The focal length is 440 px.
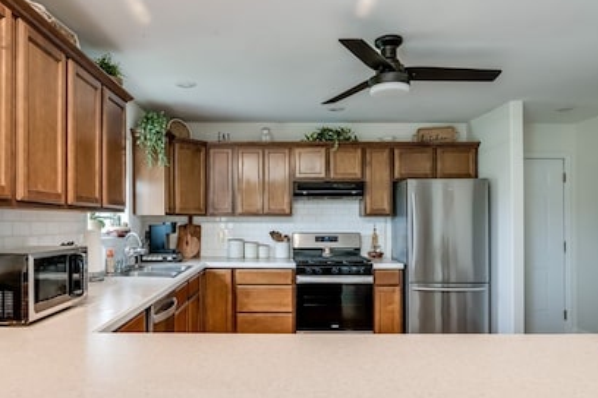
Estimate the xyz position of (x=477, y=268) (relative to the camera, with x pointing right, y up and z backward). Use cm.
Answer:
(164, -66, -421)

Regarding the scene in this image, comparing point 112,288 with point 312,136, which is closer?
point 112,288

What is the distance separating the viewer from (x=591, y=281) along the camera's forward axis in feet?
16.2

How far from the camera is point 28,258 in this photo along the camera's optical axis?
1562 mm

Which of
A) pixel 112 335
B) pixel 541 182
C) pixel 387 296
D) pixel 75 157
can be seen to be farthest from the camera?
pixel 541 182

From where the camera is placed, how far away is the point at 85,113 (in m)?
2.13

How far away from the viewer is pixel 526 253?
5.04 m

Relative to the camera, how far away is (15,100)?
1.54 metres

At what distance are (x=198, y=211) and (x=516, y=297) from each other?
304cm

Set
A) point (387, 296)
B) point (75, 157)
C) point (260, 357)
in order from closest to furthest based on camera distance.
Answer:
point (260, 357) → point (75, 157) → point (387, 296)

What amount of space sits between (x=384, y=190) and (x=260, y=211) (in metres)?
1.30

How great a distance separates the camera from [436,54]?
2.89 m

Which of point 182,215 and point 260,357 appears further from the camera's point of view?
point 182,215

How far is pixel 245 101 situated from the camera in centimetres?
397

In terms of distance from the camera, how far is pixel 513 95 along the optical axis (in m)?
3.91

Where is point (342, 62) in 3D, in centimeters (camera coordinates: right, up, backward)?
(27, 89, -297)

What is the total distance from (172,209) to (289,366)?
10.7 feet

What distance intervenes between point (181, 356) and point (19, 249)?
1.07 metres

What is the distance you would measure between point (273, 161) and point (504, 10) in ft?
8.62

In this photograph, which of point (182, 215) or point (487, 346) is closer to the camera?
point (487, 346)

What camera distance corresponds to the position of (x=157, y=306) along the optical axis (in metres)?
2.35

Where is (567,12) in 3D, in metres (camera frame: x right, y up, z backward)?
(1.34, 0.93, -2.38)

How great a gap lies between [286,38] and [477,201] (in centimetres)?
259
